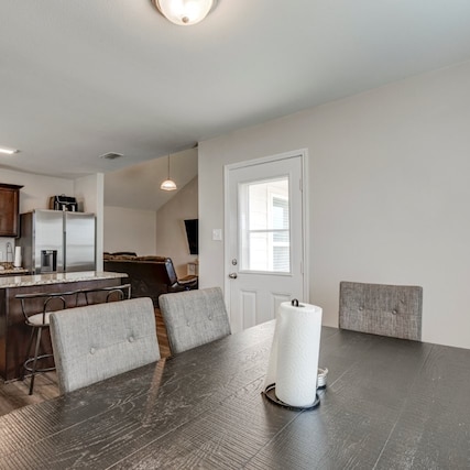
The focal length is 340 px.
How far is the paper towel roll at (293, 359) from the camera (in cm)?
96.1
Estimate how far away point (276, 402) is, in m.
1.013
